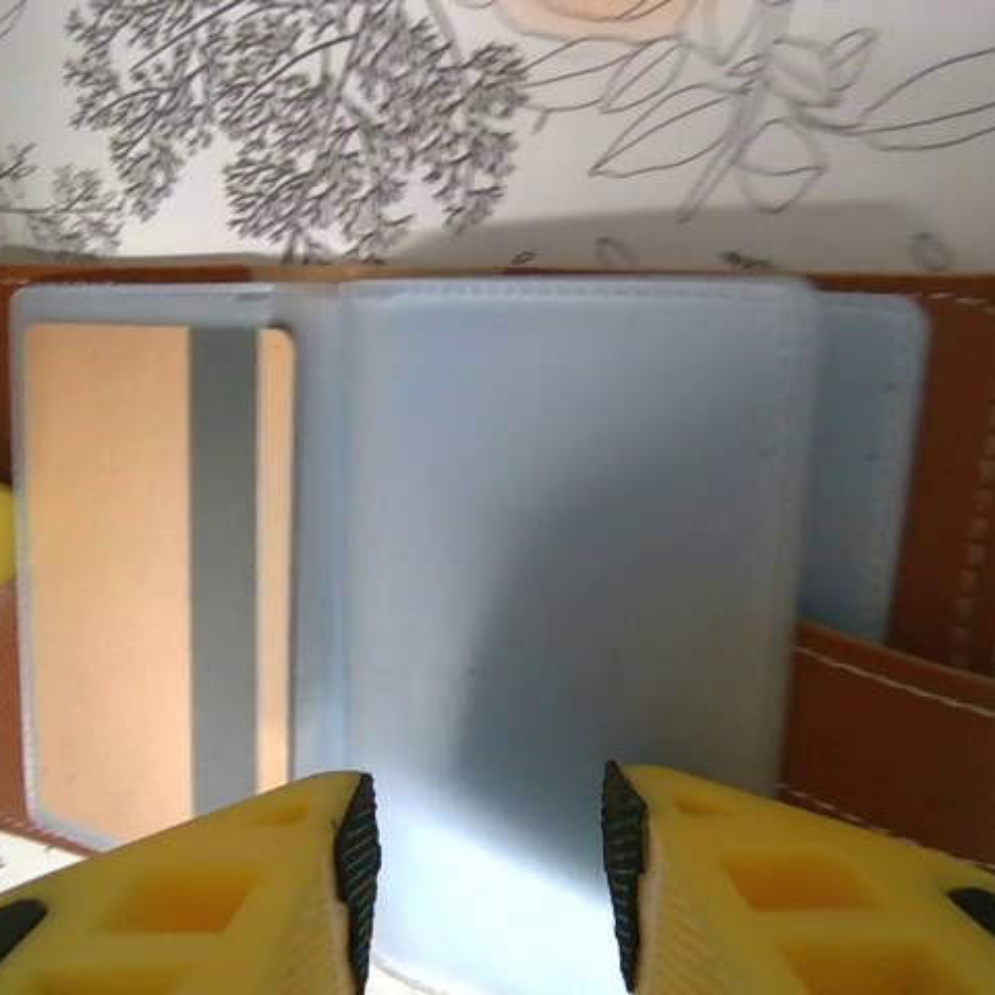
How should I move, left or right, to get my gripper in line with the tan card at pixel x=110, y=560?
A) right B) left
B
Tell me the horizontal and vertical moves to align the end effector with the holder at pixel x=971, y=500.
A) right by 0.05 metres, down by 0.03 metres B) left by 0.05 metres, down by 0.03 metres C) left by 0.05 metres, up by 0.03 metres D) right by 0.05 metres, up by 0.03 metres
D
Is the closest approach of the TCP's axis to the pale blue sheet at pixel x=556, y=581 within 0.01 metres?
A) Yes B) No
B
Robot self-check: advance 0.06 metres in gripper direction; still short of the tan card at pixel x=110, y=560?
A) Yes B) No
B
